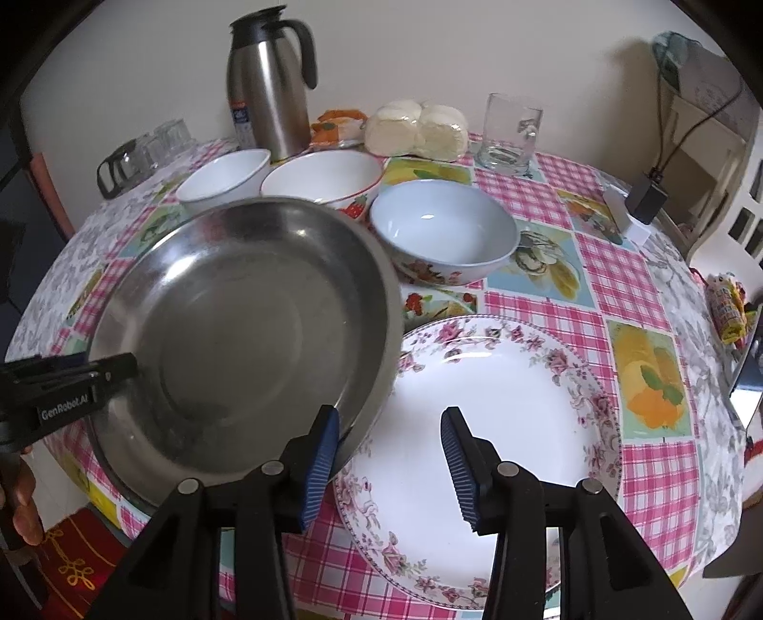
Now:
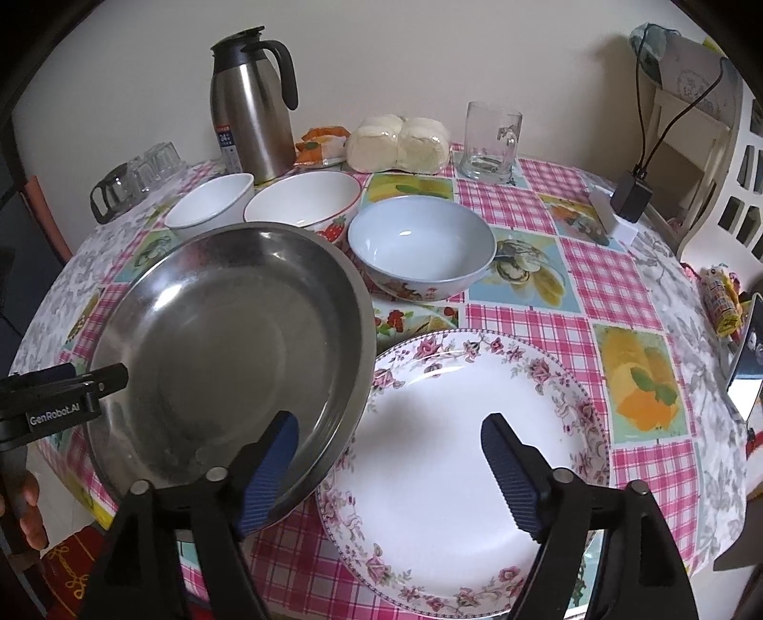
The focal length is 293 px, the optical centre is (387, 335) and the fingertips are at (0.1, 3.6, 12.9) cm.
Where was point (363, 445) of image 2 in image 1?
[380, 429]
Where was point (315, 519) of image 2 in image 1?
[331, 506]
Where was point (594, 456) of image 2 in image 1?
[607, 449]
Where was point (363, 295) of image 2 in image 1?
[389, 275]
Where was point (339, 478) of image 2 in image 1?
[356, 463]
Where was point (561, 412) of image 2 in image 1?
[577, 404]
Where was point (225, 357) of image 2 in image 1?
[236, 335]
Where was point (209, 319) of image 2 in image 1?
[219, 295]
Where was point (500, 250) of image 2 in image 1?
[520, 240]
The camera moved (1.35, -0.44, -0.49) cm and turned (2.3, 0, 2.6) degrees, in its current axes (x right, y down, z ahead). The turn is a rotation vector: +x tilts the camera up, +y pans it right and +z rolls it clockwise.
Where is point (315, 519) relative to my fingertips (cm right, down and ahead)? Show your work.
Match in image 1: (331, 506)
Lens distortion: too large to triangulate
Depth by eye ~ 14.7 cm
Right of the camera ~ -4.3 cm
Down from the camera ~ 11.0 cm
Offset = (right, down, depth) - fingertips = (-4.3, 11.0, 14.7) - (0.1, 3.6, 12.9) = (-4.4, 7.4, 1.8) cm
Is that point where the fingertips would close? no
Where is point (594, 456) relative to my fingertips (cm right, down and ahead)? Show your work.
Match in image 1: (607, 449)
Lens distortion: too large to triangulate
Depth by eye ~ 13.9 cm
Right of the camera ~ 13.1 cm
Down from the camera ~ 7.6 cm
Offset = (right, down, depth) - fingertips = (13.1, 7.6, 13.9) - (0.1, 3.6, 12.9) = (13.0, 4.0, 1.0) cm
Is that point where the fingertips would close? no
